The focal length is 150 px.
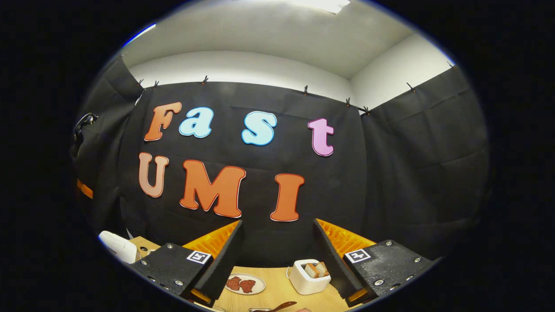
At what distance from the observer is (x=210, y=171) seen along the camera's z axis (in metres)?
0.692

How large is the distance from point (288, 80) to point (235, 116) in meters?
2.074

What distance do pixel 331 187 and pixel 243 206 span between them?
542mm

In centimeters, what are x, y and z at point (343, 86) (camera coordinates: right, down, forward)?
(159.2, -192.4, 277.1)

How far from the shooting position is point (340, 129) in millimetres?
991

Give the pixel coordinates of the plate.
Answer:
(260, 284)

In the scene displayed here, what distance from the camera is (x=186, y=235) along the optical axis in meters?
0.580

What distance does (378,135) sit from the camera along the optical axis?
962 mm

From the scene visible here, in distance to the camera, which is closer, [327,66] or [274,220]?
[274,220]

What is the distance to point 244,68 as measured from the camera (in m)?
2.079

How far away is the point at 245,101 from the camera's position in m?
0.879

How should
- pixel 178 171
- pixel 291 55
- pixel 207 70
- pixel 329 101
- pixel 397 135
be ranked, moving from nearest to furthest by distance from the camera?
1. pixel 178 171
2. pixel 397 135
3. pixel 329 101
4. pixel 207 70
5. pixel 291 55

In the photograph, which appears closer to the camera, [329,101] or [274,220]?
[274,220]

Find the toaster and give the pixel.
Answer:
(306, 279)

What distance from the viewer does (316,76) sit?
2.621 metres

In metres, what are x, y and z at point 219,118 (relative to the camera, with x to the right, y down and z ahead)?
(-0.359, -0.268, 0.799)

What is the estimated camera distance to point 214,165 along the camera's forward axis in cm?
70.3

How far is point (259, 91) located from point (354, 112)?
0.859 m

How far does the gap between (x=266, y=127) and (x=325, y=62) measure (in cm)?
318.1
